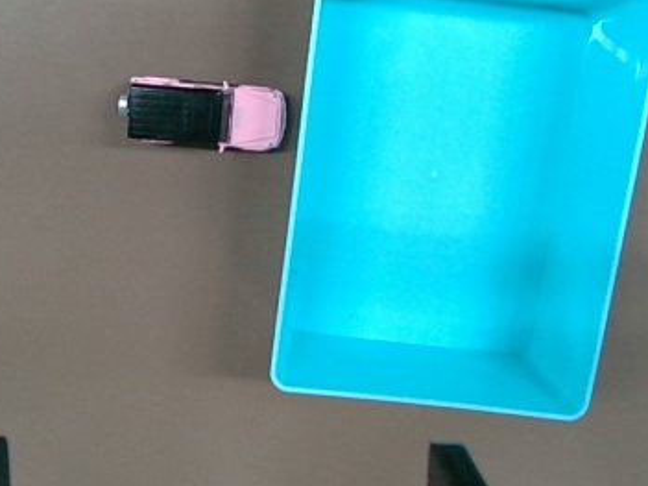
Query: How much greater is the camera distance to pixel x=224, y=257 than to pixel x=434, y=483? I need it in m.
Result: 0.472 meters
Query: Now find how far pixel x=224, y=257 is from pixel x=639, y=235. I need it in m.
Result: 0.359 meters
Query: Could you estimate how far pixel x=639, y=235 is from the camera? I need it in m.
Result: 0.636 meters
Query: Pixel x=608, y=26 is how far from the camera? I need it in m.
Result: 0.557 meters
Query: From this vantage point, how far off is pixel x=464, y=15? I need it in m.
Result: 0.582 meters
Query: What distance is pixel x=215, y=36 from the camera at? I need it in m.
Result: 0.572 meters
